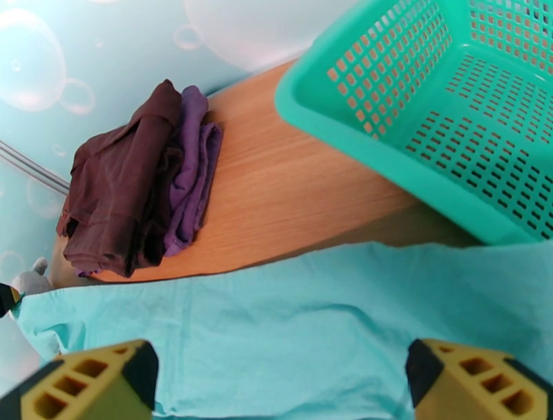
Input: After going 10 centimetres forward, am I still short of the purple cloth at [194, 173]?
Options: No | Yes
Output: Yes
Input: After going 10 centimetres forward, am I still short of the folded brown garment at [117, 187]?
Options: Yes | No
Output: Yes
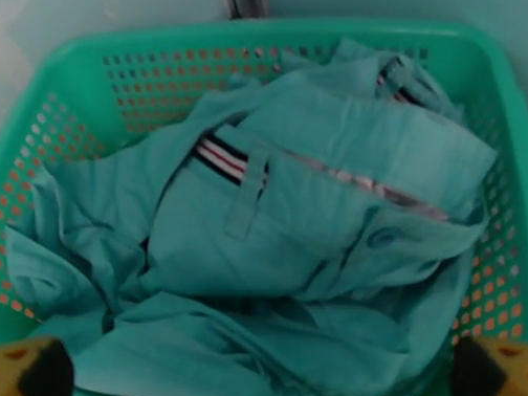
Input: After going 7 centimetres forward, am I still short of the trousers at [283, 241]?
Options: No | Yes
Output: Yes
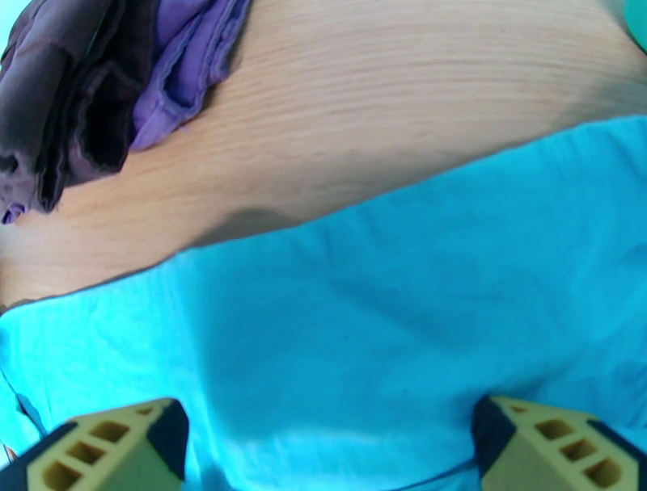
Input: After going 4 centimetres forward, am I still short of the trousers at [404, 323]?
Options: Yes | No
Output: No
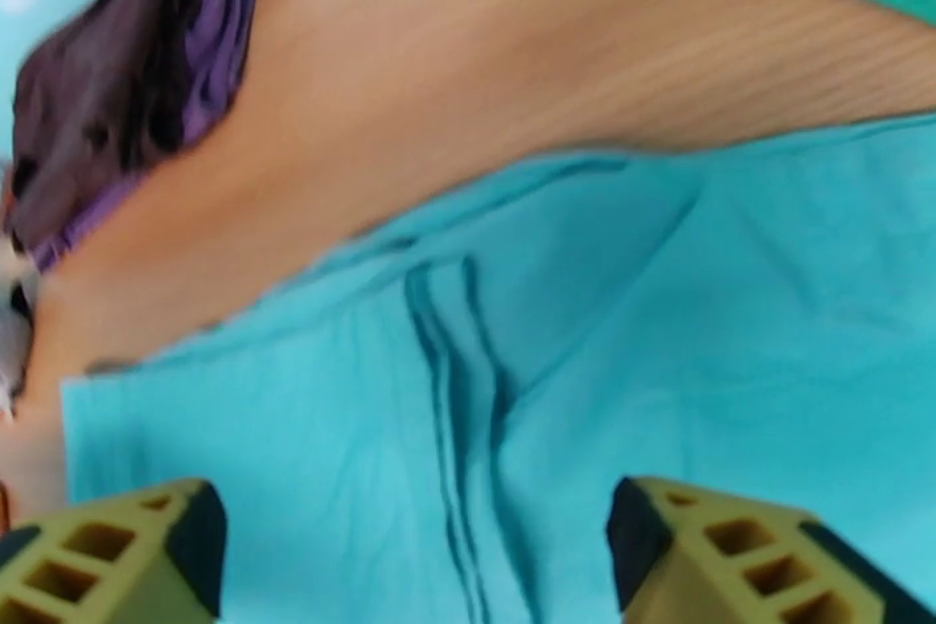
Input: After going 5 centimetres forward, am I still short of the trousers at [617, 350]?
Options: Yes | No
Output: Yes
